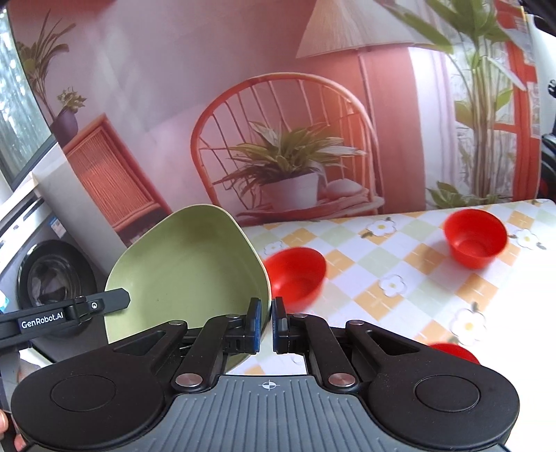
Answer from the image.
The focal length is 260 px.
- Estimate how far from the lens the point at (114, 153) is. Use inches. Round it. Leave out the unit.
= 21
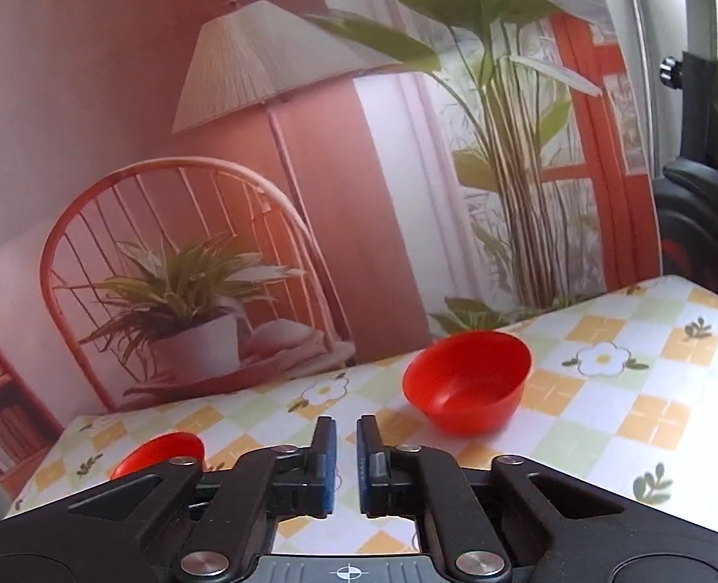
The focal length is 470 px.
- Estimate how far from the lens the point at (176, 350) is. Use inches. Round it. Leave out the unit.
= 26
